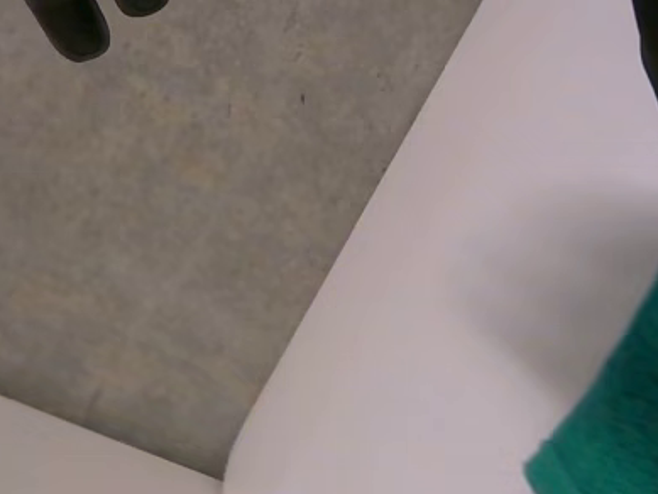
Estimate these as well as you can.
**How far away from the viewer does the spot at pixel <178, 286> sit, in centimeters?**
About 61.0 cm.

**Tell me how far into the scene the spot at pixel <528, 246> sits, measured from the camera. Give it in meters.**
About 0.351 m.

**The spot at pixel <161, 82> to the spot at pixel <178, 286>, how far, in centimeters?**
About 18.4 cm.

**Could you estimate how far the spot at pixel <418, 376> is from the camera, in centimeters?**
About 38.6 cm.

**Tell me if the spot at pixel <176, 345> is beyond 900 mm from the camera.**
No.

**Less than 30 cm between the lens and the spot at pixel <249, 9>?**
No.

